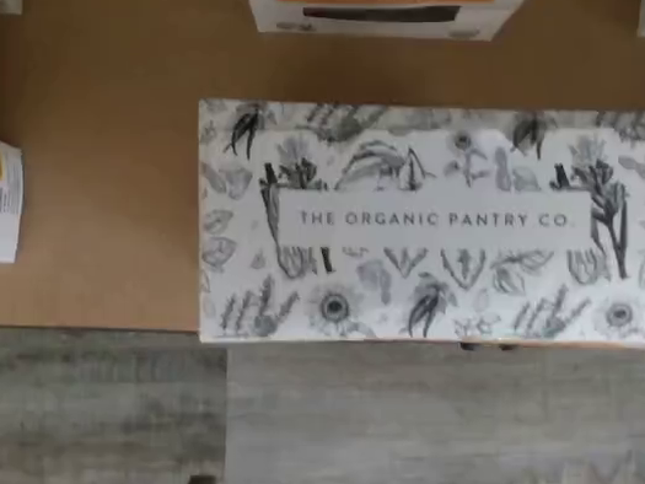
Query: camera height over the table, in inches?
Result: 14.7
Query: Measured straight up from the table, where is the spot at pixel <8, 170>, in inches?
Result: 0.9
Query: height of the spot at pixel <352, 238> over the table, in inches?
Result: 7.3
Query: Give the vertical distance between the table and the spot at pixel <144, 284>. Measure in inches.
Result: 0.0
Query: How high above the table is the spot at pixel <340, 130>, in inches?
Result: 7.3
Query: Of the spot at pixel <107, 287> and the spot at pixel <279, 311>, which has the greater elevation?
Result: spot at pixel <279, 311>
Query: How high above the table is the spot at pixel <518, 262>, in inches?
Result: 7.4
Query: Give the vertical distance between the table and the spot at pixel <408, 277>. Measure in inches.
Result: 7.3
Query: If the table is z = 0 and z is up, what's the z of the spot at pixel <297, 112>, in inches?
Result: 7.2
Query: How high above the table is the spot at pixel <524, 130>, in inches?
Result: 7.5
